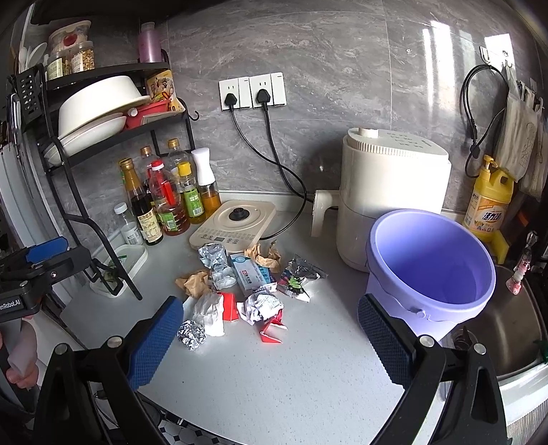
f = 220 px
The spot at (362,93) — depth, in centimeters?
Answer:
42.6 cm, roughly.
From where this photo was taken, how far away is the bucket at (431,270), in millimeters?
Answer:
I'd say 304 mm.
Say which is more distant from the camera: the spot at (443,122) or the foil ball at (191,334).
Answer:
The spot at (443,122), by depth.
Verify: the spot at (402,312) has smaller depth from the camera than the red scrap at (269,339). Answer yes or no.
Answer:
yes
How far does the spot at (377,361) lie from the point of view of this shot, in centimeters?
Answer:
I'd estimate 25.9 cm.
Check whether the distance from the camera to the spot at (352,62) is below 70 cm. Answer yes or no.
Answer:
yes
